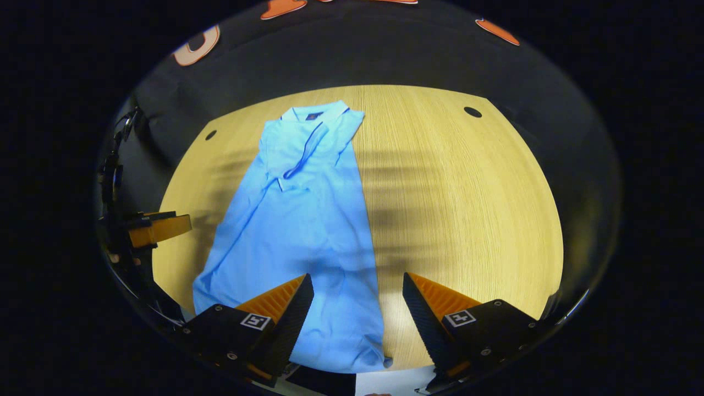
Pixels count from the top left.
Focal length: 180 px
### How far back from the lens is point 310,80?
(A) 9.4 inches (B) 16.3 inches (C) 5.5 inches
(B) 16.3 inches

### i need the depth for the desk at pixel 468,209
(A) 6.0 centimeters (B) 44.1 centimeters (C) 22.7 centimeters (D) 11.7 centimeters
(C) 22.7 centimeters

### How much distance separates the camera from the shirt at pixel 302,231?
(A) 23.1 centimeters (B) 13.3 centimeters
(A) 23.1 centimeters

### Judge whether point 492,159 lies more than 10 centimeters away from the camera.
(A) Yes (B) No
(A) Yes

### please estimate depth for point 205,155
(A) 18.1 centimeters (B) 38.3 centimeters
(B) 38.3 centimeters

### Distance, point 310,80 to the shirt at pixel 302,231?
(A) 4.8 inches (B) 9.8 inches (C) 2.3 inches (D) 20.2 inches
(D) 20.2 inches

